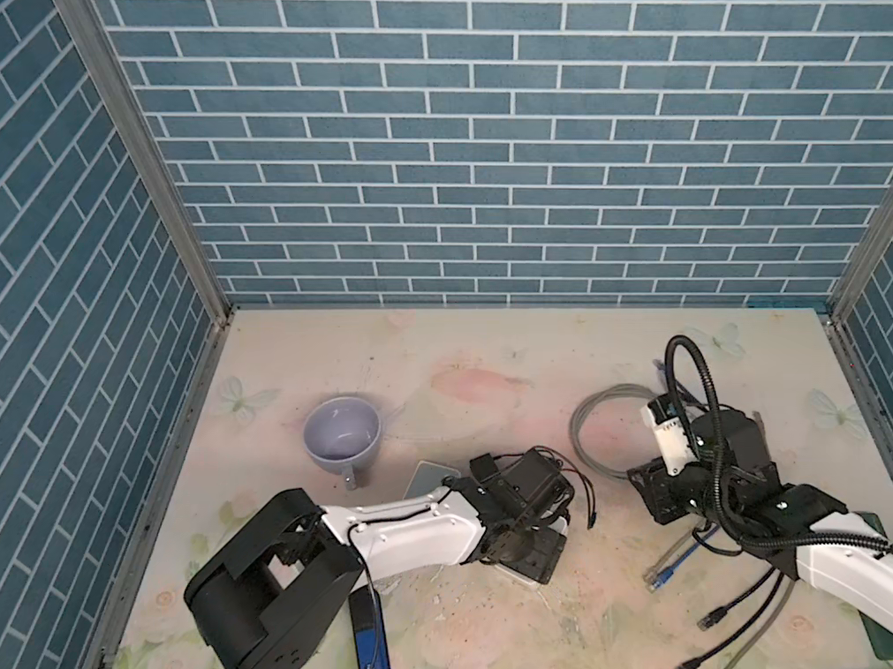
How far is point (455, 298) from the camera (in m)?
1.274
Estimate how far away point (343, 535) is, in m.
0.502
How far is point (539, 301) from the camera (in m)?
1.278
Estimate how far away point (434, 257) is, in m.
1.192
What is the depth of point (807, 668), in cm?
83.8
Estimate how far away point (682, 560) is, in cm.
91.7
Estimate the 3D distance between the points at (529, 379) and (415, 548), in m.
0.592
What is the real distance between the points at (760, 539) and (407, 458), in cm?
57.2
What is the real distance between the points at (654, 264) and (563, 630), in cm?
66.9
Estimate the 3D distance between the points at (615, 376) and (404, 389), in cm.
36.7
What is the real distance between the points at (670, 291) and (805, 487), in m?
0.675
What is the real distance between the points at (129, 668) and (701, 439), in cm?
76.7
